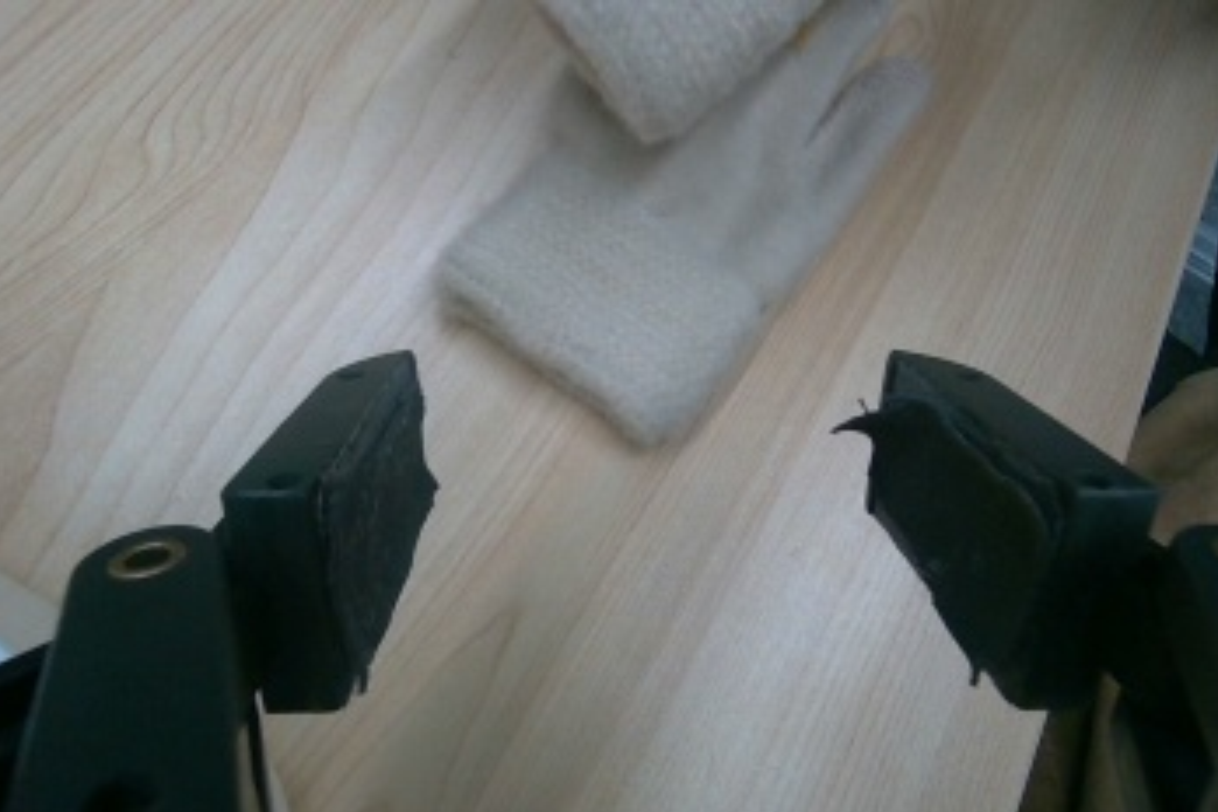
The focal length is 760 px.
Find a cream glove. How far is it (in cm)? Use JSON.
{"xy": [642, 250], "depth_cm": 19.8}
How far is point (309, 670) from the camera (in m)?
0.078
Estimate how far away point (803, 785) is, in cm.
17.4
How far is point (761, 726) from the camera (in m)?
0.178
